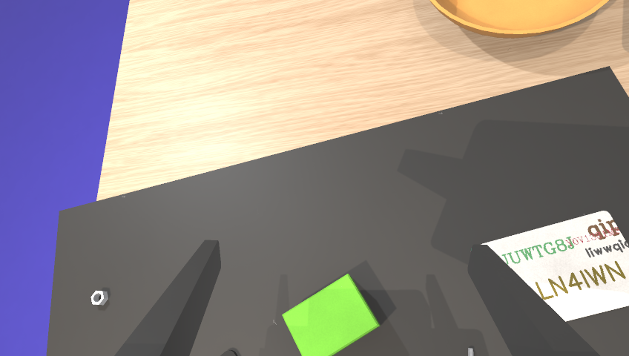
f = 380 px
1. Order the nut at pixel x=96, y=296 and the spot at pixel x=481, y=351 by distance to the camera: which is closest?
The spot at pixel x=481, y=351 is the nearer one.
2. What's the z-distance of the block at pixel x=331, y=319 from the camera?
Around 22.3 centimeters.
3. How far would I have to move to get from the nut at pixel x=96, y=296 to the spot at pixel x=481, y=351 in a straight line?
Close to 26.5 centimeters.
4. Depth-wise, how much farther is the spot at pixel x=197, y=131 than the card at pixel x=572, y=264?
The spot at pixel x=197, y=131 is farther by 9.2 centimeters.
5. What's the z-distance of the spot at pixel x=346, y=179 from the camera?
Maybe 27.5 centimeters.
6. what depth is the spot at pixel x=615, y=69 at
Its depth is about 26.5 centimeters.
